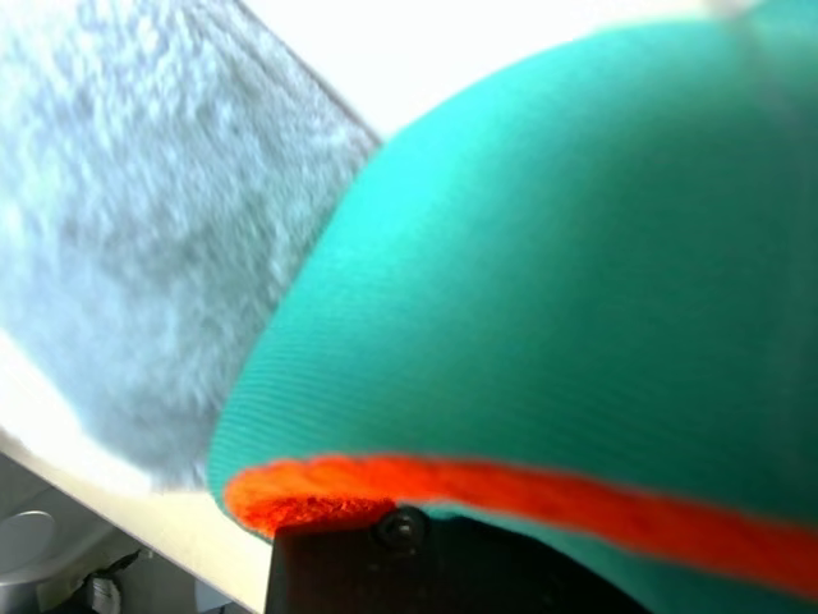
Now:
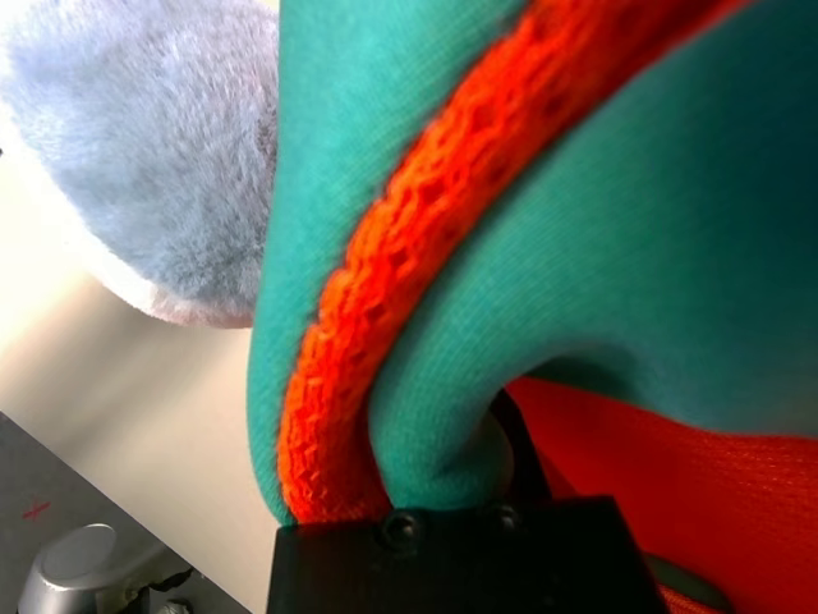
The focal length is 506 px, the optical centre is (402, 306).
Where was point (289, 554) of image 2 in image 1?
on the gripper
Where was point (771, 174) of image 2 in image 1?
out of view
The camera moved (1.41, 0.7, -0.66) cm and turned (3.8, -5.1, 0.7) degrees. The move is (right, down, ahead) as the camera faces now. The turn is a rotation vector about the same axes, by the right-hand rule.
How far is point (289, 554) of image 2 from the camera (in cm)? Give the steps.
In image 1: it moves with the camera, so can't triangulate
Depth by eye ≈ 7.1 cm
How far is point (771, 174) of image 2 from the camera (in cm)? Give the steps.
In image 1: out of view, so can't triangulate
Depth by eye ≈ 5.2 cm
